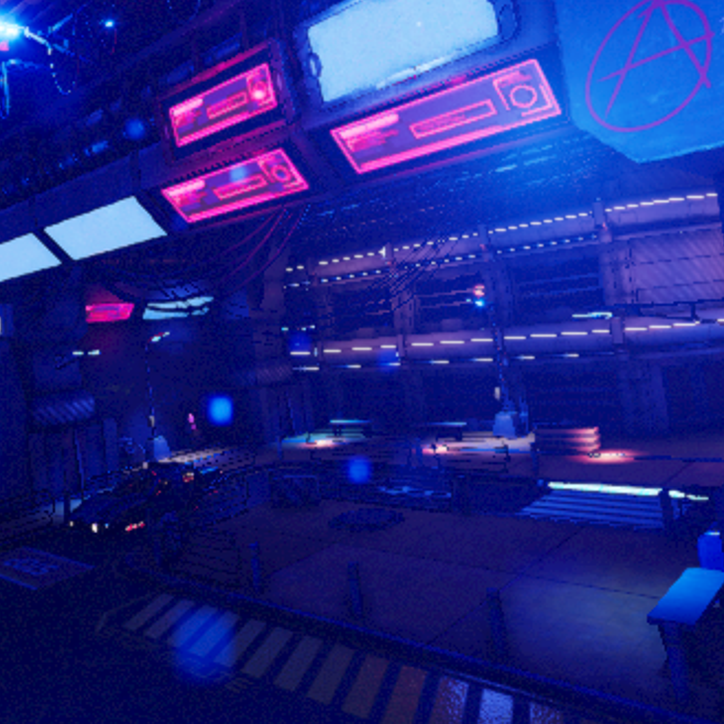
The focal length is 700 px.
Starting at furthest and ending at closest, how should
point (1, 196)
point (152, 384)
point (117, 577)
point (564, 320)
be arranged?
point (152, 384) > point (564, 320) > point (1, 196) > point (117, 577)

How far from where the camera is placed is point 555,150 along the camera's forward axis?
2302 cm

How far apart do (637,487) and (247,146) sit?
1597cm

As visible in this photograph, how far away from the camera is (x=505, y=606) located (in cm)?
1504

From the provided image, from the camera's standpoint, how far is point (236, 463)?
1247 inches

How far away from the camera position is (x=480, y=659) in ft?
42.5

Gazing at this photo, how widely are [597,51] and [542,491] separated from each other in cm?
1681

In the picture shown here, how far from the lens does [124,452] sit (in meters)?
31.6

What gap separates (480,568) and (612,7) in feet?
39.3

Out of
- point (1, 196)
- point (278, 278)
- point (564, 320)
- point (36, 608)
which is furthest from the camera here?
point (278, 278)

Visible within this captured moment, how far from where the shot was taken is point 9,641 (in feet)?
48.3

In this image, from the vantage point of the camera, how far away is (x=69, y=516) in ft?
77.0

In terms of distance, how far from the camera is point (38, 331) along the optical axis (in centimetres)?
2662

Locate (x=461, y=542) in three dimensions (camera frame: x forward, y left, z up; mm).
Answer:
(19000, -2256, -4361)

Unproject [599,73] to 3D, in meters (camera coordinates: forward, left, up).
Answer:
(9.51, -3.02, 3.80)

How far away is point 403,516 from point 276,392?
1682 centimetres

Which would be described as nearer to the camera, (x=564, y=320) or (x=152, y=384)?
(x=564, y=320)

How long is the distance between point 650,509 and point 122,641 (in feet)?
47.3

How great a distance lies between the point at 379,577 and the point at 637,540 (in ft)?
20.2

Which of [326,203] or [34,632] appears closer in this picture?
[34,632]

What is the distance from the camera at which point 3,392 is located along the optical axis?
24.8 meters

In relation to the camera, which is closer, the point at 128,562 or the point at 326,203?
the point at 128,562

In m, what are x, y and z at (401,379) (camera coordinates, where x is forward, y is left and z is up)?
(36.66, -1.71, -0.71)
